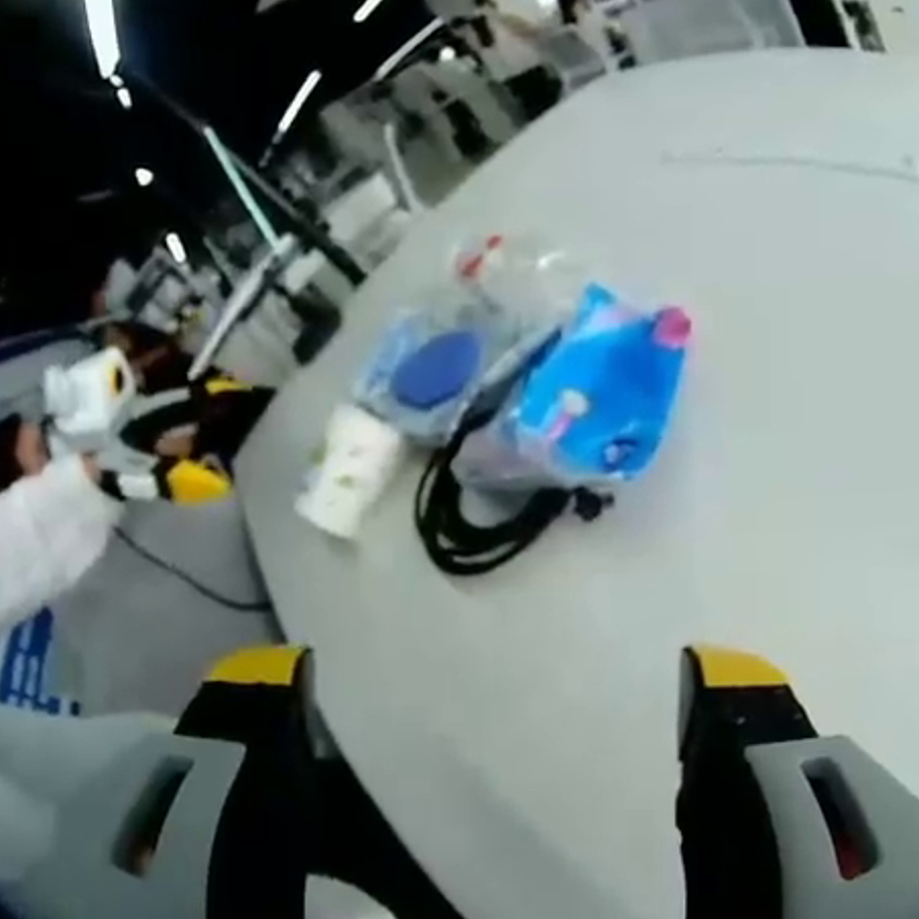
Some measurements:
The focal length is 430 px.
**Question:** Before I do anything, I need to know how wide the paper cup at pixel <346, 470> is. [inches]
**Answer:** 1.9 inches

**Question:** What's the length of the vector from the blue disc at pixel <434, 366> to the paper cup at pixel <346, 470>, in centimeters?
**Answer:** 10.9 centimeters

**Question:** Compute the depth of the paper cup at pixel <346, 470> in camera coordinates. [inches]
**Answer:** 10.9 inches

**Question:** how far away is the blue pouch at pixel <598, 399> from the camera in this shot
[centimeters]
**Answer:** 20.8 centimeters

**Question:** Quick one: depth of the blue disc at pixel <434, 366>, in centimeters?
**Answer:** 33.1 centimeters

